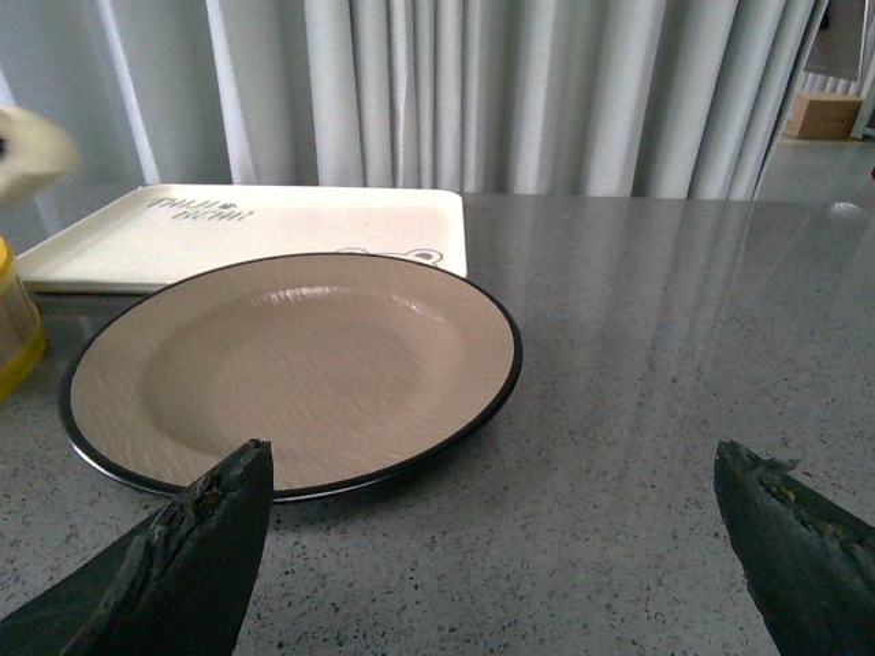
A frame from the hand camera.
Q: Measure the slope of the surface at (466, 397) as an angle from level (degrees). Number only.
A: 27
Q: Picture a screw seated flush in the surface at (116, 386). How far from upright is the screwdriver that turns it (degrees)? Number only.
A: 23
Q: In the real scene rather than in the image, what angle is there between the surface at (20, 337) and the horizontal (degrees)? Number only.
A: 87
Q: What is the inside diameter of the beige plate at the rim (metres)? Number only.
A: 0.198
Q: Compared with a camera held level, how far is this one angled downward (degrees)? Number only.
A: 29
